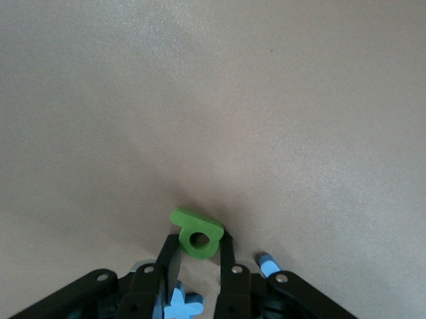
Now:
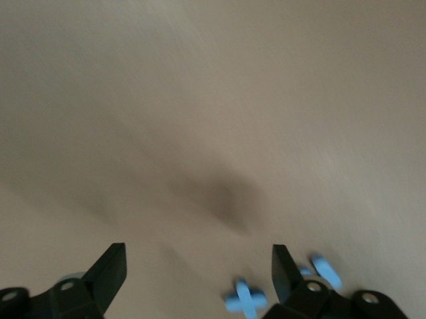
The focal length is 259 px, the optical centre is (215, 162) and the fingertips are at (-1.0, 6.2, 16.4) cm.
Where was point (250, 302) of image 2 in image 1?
[182, 307]
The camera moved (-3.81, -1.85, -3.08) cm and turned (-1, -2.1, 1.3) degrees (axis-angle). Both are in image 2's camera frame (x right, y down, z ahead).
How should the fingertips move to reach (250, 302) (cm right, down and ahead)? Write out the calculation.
Match in image 1: (182, 307)
Lens distortion: small
Corrected for the turn = (182, 307) rotated by (1, 2.1, -1.3) degrees = (195, 301)
Shift in x = 195 - 250 = -55 px
Pixels from centre = 195 - 215 = -20 px
Depth = (focal length * move right - pixels from centre * move ahead) / shift = (259 * (-3.81) - (-20) * (-3.08)) / (-55) = (-986.79 - 61.6) / (-55) = -1048.39 / (-55) = 19.1 cm
Right of the camera ≈ 2.6 cm
Down from the camera ≈ 10.5 cm
From the fingertips = (right, down, depth) - fingertips = (2.6, 10.5, 19.1) - (-1.0, 6.2, 16.4) = (3.6, 4.3, 2.7) cm
Between the fingers? no
